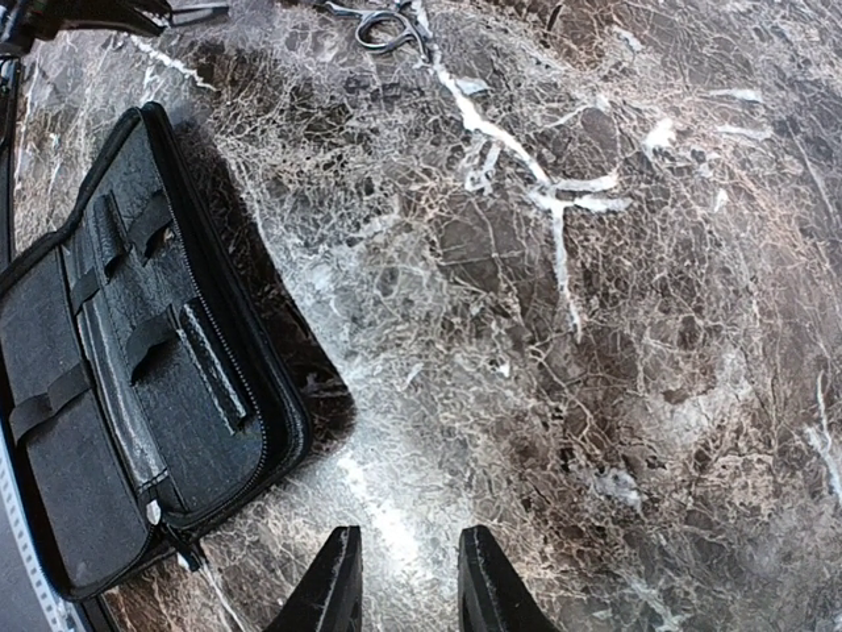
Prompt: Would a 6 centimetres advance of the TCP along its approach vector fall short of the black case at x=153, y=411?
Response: Yes.

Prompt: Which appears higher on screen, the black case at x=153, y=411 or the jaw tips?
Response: In the picture, the black case at x=153, y=411 appears higher than the jaw tips.

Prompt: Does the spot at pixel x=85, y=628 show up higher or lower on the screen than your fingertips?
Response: In the photo, the spot at pixel x=85, y=628 appears lower than the fingertips.

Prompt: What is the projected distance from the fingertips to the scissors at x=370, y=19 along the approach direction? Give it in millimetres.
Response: Approximately 161 millimetres.

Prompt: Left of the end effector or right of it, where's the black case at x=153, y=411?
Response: Left, that's it.

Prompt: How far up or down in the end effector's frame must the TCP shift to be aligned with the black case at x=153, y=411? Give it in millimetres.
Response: It's 32 millimetres down in the gripper's frame.

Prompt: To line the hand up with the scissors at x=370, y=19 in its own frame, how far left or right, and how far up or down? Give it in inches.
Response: Move the gripper 0.8 inches left and 5.4 inches up.

